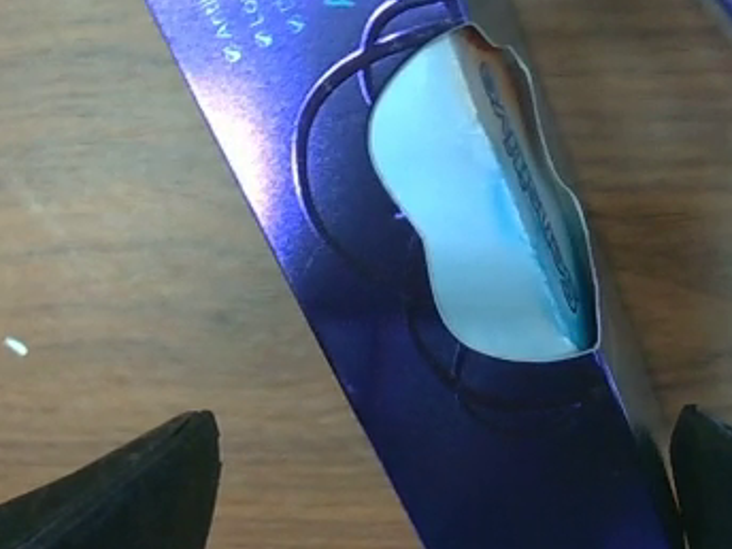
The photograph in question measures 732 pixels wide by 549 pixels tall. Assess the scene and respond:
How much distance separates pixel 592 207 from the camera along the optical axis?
0.522 ft

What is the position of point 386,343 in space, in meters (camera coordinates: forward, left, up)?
(0.124, -0.003, -0.010)

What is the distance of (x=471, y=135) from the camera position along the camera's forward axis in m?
0.11

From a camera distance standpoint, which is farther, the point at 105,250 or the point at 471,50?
the point at 105,250

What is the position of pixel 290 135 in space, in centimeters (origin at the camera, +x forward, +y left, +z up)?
(11.7, 1.0, 1.9)

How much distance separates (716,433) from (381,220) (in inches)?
2.46

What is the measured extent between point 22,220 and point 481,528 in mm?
121

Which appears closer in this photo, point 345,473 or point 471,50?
point 471,50

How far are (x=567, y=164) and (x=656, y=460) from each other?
0.06m

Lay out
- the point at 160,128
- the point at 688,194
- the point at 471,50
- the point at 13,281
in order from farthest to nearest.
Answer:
the point at 13,281
the point at 160,128
the point at 688,194
the point at 471,50

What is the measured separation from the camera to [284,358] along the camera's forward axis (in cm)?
18.7

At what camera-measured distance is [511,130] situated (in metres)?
0.12

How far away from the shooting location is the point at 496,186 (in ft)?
0.37

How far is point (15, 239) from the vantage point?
0.19 metres

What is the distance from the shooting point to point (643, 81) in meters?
0.15

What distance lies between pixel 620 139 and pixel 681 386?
0.05 m

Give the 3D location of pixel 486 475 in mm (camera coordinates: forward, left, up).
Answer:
(127, -19, -31)

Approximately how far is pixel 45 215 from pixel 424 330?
0.340 ft

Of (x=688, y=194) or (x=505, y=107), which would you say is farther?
(x=688, y=194)

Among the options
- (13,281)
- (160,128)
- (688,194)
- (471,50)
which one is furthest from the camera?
(13,281)

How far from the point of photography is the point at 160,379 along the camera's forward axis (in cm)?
19.6

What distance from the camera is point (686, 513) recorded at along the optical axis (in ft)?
0.45

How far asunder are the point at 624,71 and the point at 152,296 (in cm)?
10.9
